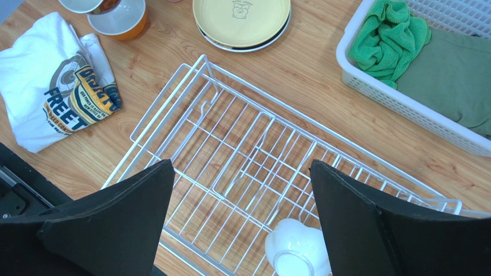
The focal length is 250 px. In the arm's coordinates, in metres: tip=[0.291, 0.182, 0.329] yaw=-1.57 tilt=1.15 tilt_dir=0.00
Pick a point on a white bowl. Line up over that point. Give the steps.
White bowl: at (297, 253)
Spot straight below the gripper: (247, 191)
Offset right in the image ≈ 0.064 m
Offset up in the image ≈ -0.084 m
Image right, in the arm's axes = (cos(yaw), sin(yaw)) = (cos(-1.57), sin(-1.57)) = (0.001, -1.000)
Image up, in the arm's axes = (-sin(yaw), cos(yaw)) = (1.000, 0.001)
Move = offset right · image right + offset up · image up = 0.064 · (0.001, -1.000) + (-0.084) · (1.000, 0.001) = (-0.084, -0.064) m
Target = tip + move = (0.291, 0.182) + (-0.084, -0.064) = (0.207, 0.118) m
Length of the move = √((-0.084)² + (-0.064)²) = 0.106 m
Lined up before moving (within 0.02 m)? 0.106 ≥ 0.02, so no
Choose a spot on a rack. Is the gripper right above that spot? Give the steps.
Rack: at (242, 143)
Spot straight below the gripper: (247, 191)
Offset right in the image ≈ -0.008 m
Offset up in the image ≈ 0.089 m
Image right, in the arm's axes = (cos(yaw), sin(yaw)) = (cos(-1.57), sin(-1.57)) = (0.001, -1.000)
Image up, in the arm's axes = (-sin(yaw), cos(yaw)) = (1.000, 0.001)
Move = offset right · image right + offset up · image up = -0.008 · (0.001, -1.000) + 0.089 · (1.000, 0.001) = (0.089, 0.008) m
Target = tip + move = (0.291, 0.182) + (0.089, 0.008) = (0.380, 0.190) m
Length of the move = √(0.089² + 0.008²) = 0.089 m
Lined up (within 0.02 m)? 0.089 ≥ 0.02, so no
